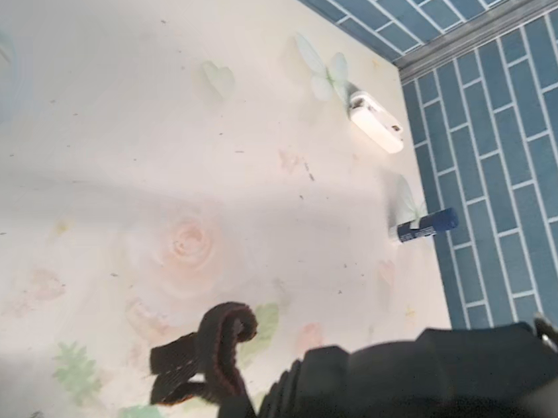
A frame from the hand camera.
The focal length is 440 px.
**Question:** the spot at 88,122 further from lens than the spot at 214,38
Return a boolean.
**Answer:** false

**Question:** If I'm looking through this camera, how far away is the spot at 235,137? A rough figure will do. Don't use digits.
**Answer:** four hundred forty-one millimetres

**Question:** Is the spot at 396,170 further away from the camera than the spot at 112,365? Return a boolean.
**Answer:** true

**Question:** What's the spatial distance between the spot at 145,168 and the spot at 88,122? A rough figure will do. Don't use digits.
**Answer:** forty-six millimetres

